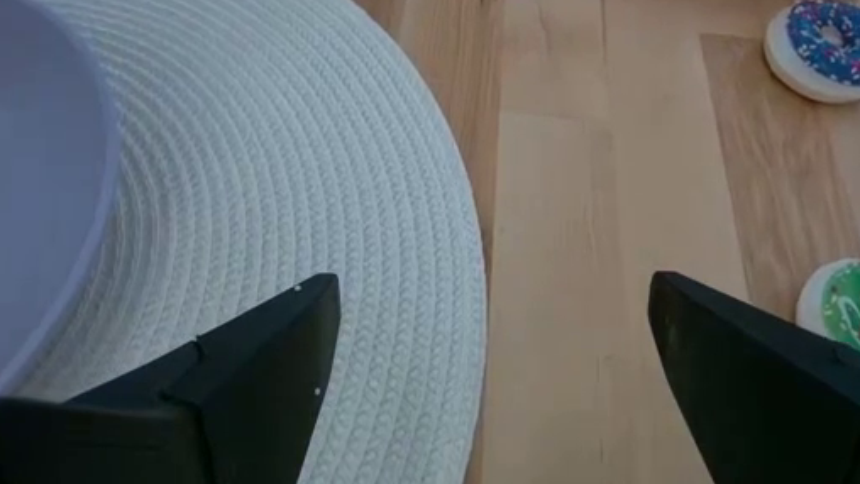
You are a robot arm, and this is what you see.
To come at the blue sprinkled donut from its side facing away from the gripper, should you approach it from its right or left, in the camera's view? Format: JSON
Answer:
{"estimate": "right"}
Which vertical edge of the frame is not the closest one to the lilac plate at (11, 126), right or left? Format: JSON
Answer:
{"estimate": "right"}
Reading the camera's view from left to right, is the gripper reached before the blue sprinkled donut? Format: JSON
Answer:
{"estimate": "yes"}
